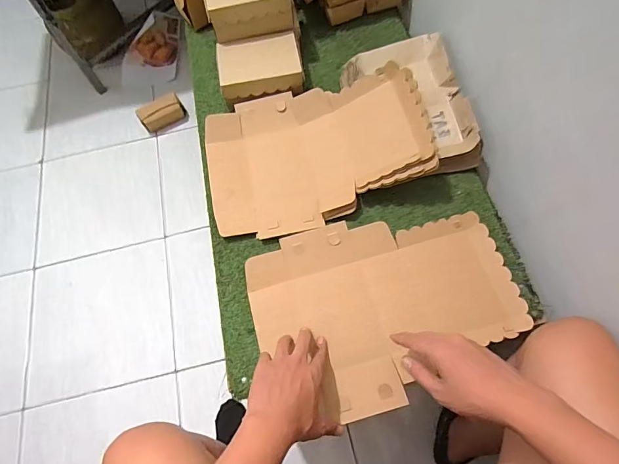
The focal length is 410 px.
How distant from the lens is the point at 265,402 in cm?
47.5

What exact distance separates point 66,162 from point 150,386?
850mm

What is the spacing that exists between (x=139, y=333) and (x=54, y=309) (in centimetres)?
27.4

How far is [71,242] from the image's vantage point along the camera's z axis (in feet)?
4.178

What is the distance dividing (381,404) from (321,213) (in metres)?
0.334

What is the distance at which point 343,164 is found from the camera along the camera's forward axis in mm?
764

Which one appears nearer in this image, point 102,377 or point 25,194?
point 102,377

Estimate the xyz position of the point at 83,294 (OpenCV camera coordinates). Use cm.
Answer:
(-66.4, 18.4, 119.2)

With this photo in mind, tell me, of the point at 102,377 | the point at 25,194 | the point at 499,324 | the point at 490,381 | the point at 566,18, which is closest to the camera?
the point at 490,381

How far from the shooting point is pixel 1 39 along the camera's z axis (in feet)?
5.602

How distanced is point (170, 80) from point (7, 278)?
906 mm

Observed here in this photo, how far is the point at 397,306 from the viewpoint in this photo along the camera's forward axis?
2.196ft

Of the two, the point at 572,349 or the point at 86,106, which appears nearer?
the point at 572,349

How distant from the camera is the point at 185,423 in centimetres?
101.5

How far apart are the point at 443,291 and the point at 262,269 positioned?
30.5 cm

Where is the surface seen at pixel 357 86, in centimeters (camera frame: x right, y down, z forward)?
(9.3, -28.4, 79.5)

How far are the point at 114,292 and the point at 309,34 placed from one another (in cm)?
89.9

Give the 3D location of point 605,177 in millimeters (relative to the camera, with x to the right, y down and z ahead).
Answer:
(386, -70, 529)

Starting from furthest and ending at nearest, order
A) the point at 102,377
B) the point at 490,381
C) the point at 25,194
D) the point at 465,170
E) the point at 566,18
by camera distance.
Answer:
the point at 25,194 → the point at 102,377 → the point at 465,170 → the point at 566,18 → the point at 490,381

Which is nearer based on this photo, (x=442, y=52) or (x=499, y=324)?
(x=499, y=324)

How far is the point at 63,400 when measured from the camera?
105.3cm

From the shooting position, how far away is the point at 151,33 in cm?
163.3

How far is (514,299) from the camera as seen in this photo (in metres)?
0.641
